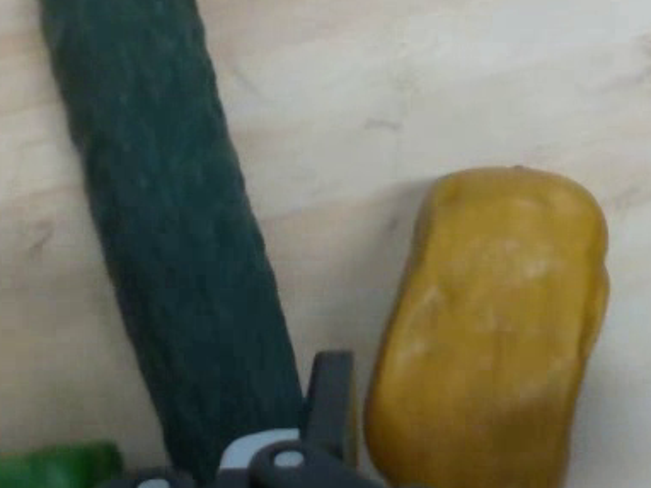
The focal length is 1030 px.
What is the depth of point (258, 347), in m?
0.254
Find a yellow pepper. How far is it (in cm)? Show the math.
Location: (493, 347)
Opposite edges: (389, 318), (584, 366)
Apparent size = sqrt((584 - 389)^2 + (366 - 318)^2) = 201 px
Real size: about 4.8 cm
Depth = focal length * real size / apparent size = 1030 * 4.8 / 201 = 24.6 cm
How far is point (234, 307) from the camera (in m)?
0.254
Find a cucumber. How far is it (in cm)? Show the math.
Location: (157, 174)
Opposite edges: (84, 178), (228, 137)
Apparent size = sqrt((228 - 84)^2 + (178 - 137)^2) = 150 px
Real size: about 3.7 cm
Depth = focal length * real size / apparent size = 1030 * 3.7 / 150 = 25.4 cm
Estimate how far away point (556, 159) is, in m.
0.300
